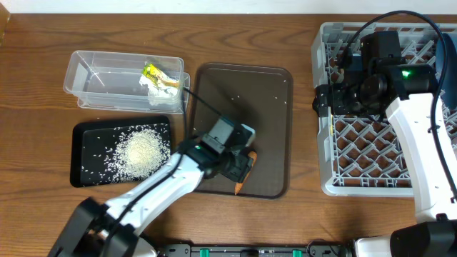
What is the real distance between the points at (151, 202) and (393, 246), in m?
0.36
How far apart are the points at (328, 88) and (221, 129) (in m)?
0.24
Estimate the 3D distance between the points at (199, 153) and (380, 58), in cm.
35.2
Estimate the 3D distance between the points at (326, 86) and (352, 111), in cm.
7.4
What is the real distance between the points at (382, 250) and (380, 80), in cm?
29.9
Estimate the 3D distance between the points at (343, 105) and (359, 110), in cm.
3.3
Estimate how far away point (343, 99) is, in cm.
65.8
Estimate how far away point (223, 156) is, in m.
0.69
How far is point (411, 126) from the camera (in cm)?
45.6
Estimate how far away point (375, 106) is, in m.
0.59
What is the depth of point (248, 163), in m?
0.74
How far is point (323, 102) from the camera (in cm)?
67.1
